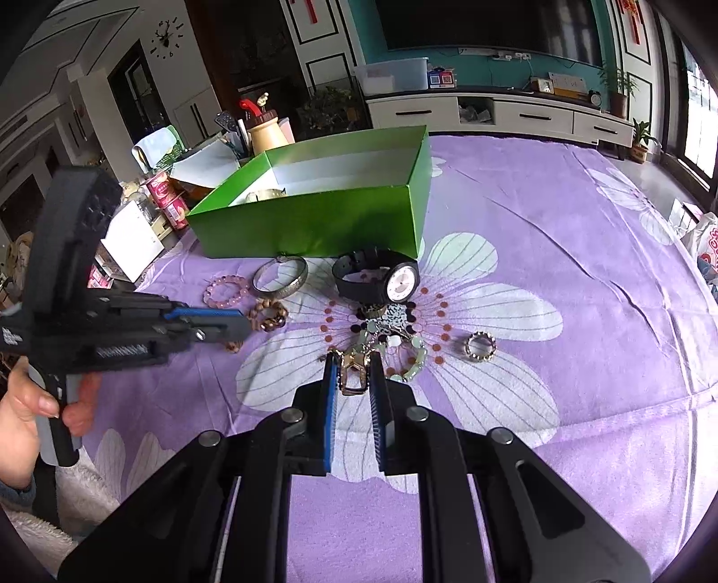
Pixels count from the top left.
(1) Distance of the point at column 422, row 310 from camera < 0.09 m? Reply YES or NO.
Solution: NO
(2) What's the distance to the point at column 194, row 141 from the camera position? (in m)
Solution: Its depth is about 2.291 m.
